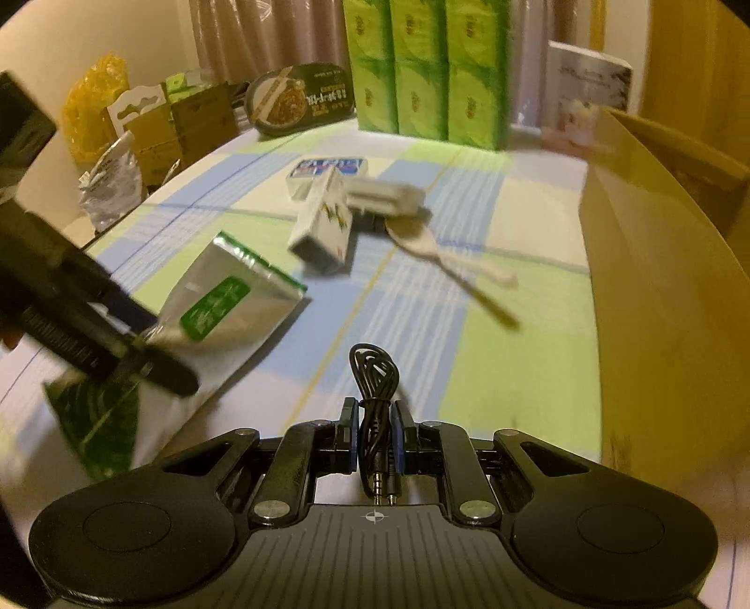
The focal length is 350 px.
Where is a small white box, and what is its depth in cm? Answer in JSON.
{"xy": [318, 240], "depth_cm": 25.5}
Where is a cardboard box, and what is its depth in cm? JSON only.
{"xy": [186, 129], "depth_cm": 94.5}
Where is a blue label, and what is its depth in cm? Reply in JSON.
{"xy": [308, 167], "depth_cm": 35.8}
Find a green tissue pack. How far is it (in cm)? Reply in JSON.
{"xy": [420, 81], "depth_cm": 42.2}
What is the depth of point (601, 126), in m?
0.23
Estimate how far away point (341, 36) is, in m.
1.10
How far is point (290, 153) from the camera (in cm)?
48.1
